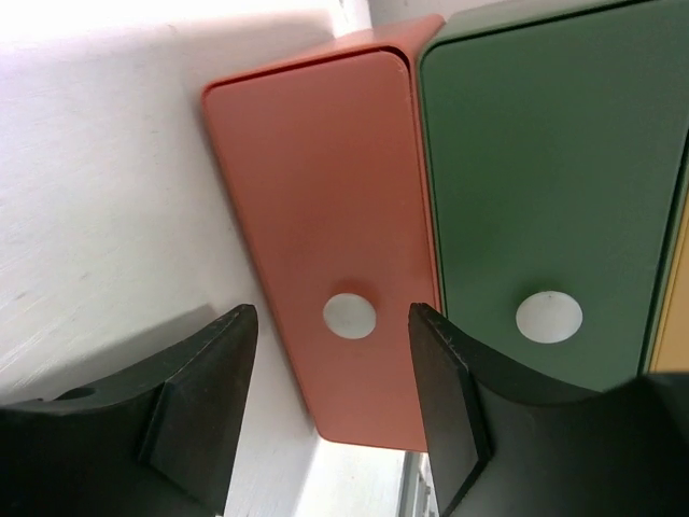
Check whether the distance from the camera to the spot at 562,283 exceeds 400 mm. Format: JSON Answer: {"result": false}
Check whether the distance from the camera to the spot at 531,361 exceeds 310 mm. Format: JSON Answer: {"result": false}
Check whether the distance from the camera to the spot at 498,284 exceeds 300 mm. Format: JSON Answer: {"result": false}
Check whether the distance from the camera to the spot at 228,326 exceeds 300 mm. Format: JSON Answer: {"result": false}
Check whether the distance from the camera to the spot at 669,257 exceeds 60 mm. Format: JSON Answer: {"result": true}
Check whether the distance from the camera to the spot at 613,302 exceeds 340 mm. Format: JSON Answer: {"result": false}
